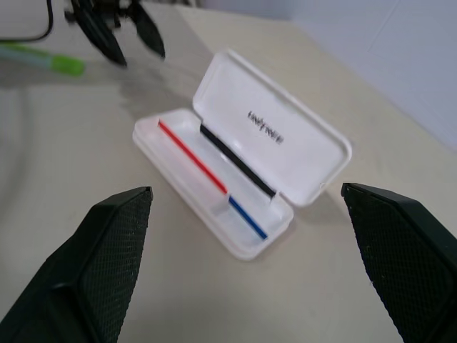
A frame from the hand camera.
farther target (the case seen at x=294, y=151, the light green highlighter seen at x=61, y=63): The light green highlighter.
